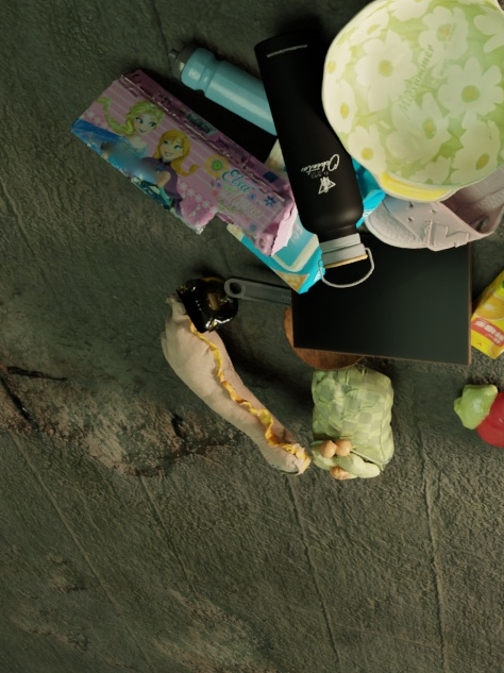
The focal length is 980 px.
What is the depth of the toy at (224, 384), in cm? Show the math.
Opposite edges: (166, 318), (303, 472)
Real size parallel to the image plane ≈ 26.1 cm
Size in the image = √((303 − 166)² + (472 − 318)²) = 206 px
Distance from the camera = focal length × real size / size in the image = 980 × 26.1 / 206 = 124.2 cm
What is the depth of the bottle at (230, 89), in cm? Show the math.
Opposite edges: (172, 55), (270, 112)
Real size parallel to the image plane ≈ 11.0 cm
Size in the image = √((270 − 172)² + (112 − 55)²) = 113 px
Distance from the camera = focal length × real size / size in the image = 980 × 11.0 / 113 = 95.4 cm
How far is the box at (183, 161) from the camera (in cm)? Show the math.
Opposite edges: (98, 97), (287, 242)
Real size parallel to the image plane ≈ 23.5 cm
Size in the image = √((287 − 98)² + (242 − 97)²) = 238 px
Distance from the camera = focal length × real size / size in the image = 980 × 23.5 / 238 = 96.8 cm
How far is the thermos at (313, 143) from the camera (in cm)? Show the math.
Opposite edges: (287, 31), (352, 286)
Real size parallel to the image plane ≈ 24.1 cm
Size in the image = √((352 − 287)² + (286 − 31)²) = 263 px
Distance from the camera = focal length × real size / size in the image = 980 × 24.1 / 263 = 89.8 cm
